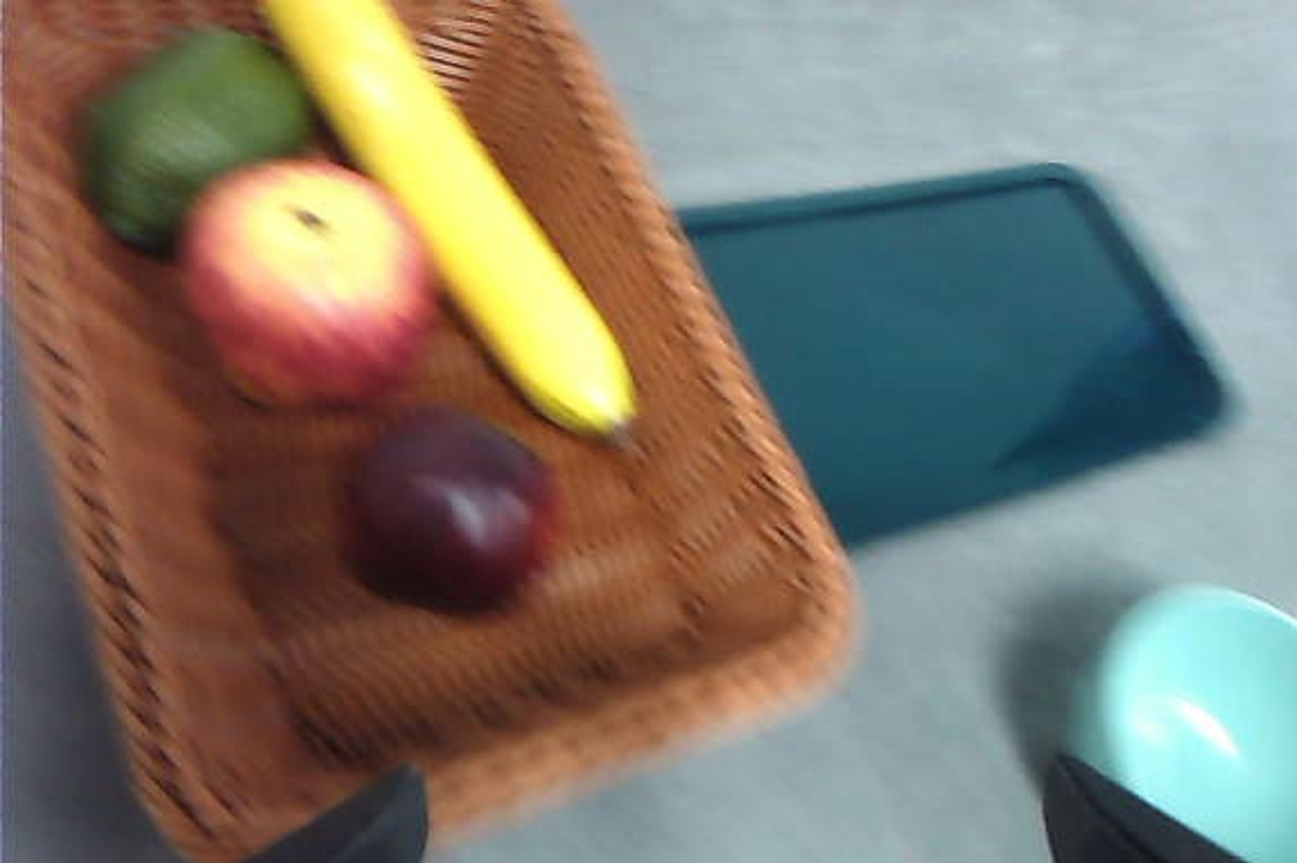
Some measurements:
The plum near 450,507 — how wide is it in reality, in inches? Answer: Roughly 2.3 inches.
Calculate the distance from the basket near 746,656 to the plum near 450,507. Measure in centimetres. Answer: 9.5 centimetres
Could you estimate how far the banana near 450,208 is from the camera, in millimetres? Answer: Around 341 millimetres.
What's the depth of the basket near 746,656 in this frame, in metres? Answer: Roughly 0.302 metres from the viewpoint.
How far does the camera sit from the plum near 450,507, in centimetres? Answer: The plum near 450,507 sits about 28.2 centimetres away.
